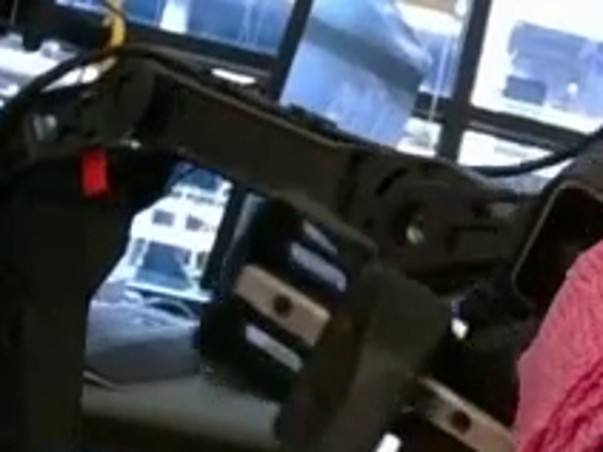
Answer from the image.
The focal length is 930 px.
Which object, the surface at <281, 75> or the surface at <155, 12>, has more distance to the camera?
[a] the surface at <281, 75>
[b] the surface at <155, 12>
Answer:
b
Estimate how far from the lens the surface at <444, 379> is.
[a] 59 millimeters
[b] 28 millimeters
[c] 262 millimeters
[d] 125 millimeters
Answer:
c
From the camera's viewpoint, is the surface at <544, 447> closer in than the surface at <270, 281>?
[a] Yes
[b] No
Answer:
a
Please report the distance between the lens and the surface at <235, 92>.
[a] 458 millimeters
[b] 295 millimeters
Answer:
a
